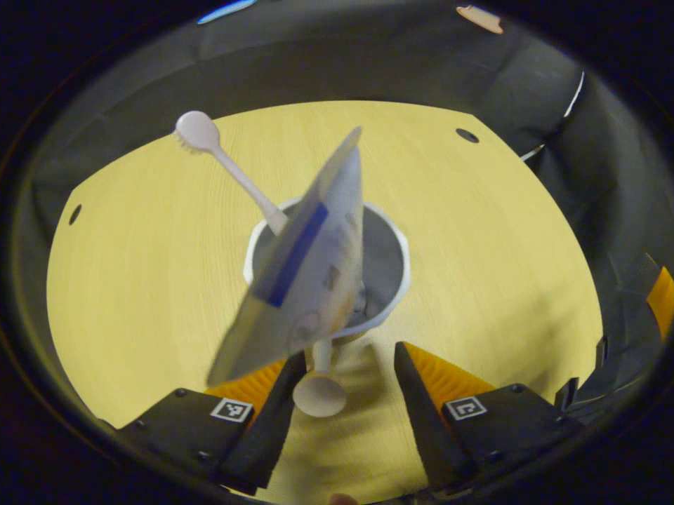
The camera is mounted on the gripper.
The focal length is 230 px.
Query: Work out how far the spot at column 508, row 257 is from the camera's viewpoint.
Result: 253 mm
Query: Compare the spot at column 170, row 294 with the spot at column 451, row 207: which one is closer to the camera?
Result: the spot at column 170, row 294
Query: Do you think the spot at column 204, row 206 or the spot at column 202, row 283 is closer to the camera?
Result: the spot at column 202, row 283
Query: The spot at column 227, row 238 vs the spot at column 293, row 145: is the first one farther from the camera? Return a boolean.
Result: false
